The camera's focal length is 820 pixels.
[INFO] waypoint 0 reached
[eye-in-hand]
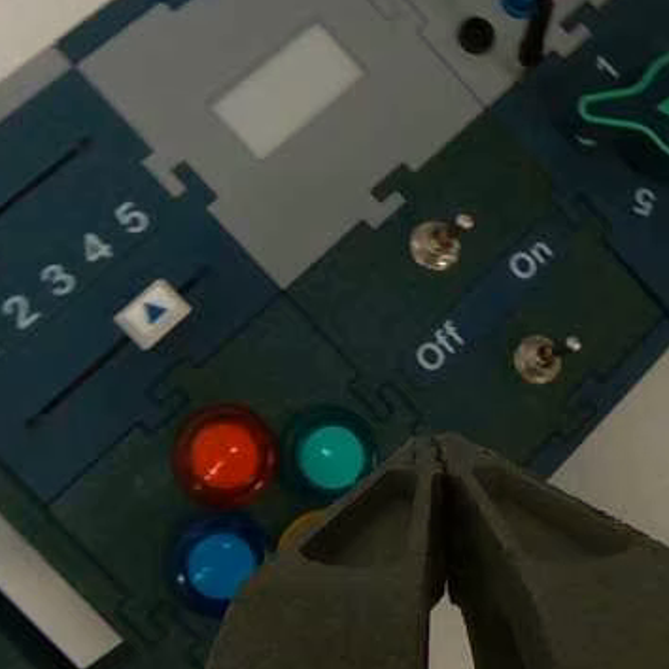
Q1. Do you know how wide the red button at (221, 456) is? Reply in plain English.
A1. About 29 millimeters, judging by the image.

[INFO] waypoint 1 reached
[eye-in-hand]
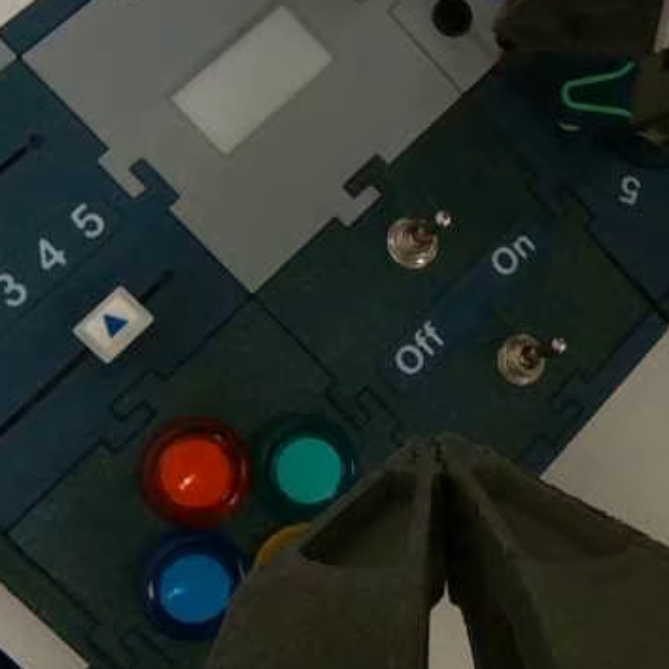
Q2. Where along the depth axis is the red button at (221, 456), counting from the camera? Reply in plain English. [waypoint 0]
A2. Depth: 254 millimeters.

